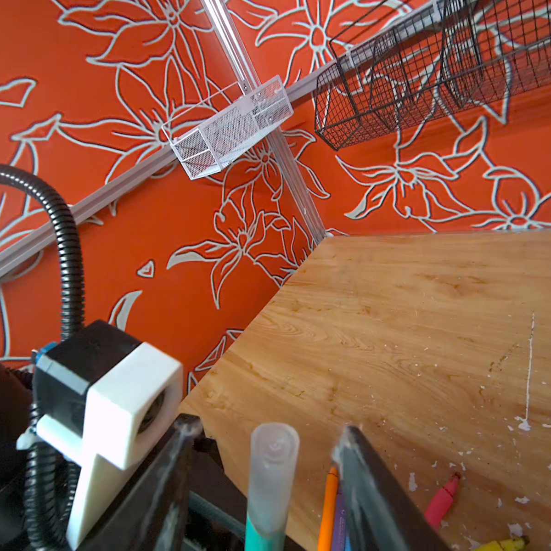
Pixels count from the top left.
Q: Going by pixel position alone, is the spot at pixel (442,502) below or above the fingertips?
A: below
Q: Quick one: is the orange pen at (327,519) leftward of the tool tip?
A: no
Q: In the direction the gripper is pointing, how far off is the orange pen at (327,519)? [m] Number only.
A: 0.135
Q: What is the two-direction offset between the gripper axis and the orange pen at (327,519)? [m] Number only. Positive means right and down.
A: [0.074, 0.322]
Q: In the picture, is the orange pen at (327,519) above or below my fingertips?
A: below
